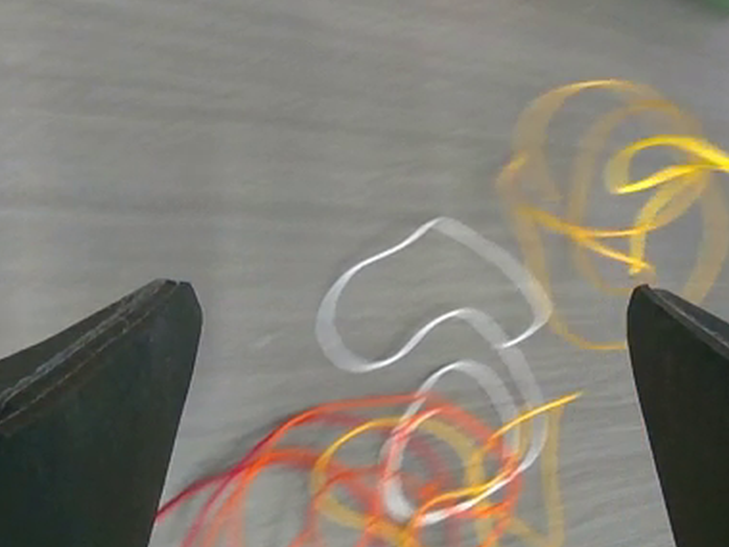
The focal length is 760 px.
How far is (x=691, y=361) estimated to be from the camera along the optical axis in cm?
11.4

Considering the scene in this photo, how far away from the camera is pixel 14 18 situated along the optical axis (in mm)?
281

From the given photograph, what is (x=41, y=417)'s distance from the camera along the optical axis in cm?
9.4

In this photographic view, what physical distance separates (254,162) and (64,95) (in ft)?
0.258

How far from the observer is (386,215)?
0.362 meters

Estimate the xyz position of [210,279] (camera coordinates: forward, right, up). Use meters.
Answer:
(0.314, -0.062, -0.002)

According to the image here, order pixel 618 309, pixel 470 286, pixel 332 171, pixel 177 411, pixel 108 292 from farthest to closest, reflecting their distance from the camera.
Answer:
pixel 618 309 → pixel 470 286 → pixel 332 171 → pixel 108 292 → pixel 177 411

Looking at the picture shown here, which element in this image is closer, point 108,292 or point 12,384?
point 12,384

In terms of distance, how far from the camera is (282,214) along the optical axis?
1.092 ft

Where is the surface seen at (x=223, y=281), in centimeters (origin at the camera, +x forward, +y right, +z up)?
(31.7, -5.8, -0.3)

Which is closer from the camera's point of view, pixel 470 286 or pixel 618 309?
pixel 470 286

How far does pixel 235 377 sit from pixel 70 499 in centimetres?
21.5

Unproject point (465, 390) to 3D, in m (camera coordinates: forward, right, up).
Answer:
(0.378, 0.050, -0.058)

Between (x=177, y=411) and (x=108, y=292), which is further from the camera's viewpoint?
(x=108, y=292)

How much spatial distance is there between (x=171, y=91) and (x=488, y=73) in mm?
177

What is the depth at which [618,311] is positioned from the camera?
44.4 cm

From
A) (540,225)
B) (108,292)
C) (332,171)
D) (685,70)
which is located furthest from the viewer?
(685,70)

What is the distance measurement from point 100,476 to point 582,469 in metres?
0.353

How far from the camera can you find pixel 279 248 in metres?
0.331

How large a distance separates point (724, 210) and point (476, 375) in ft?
0.836

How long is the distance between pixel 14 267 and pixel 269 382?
108mm

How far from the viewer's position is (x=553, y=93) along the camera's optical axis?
1.409ft

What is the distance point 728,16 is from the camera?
53.7 centimetres
